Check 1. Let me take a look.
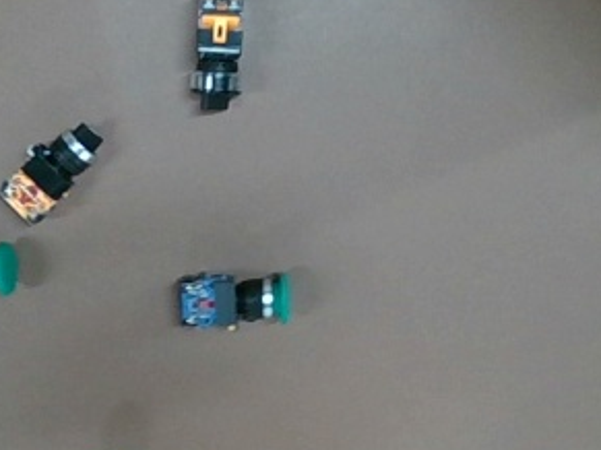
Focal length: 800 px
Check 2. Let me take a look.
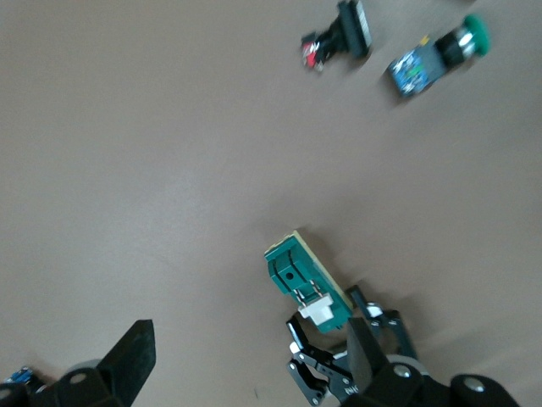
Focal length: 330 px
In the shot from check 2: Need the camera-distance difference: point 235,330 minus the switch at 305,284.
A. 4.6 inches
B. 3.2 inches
B. 3.2 inches
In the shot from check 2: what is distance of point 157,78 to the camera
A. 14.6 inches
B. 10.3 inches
A. 14.6 inches
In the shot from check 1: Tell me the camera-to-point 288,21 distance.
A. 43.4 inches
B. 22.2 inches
B. 22.2 inches
